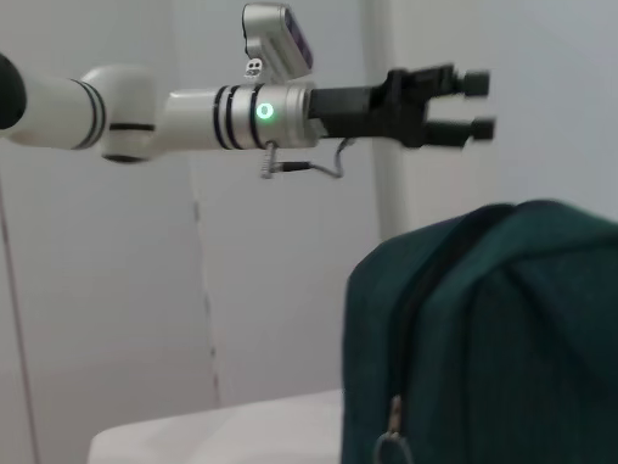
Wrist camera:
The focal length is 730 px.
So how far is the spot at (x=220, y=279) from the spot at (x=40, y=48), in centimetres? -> ~60.3 cm.
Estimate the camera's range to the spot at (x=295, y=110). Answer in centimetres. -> ~66.2 cm.
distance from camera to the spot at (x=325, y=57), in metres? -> ~1.487 m.
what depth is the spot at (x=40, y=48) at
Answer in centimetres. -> ~150.4 cm.
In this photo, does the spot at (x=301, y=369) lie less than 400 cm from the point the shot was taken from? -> Yep.
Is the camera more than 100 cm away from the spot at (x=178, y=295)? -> Yep.
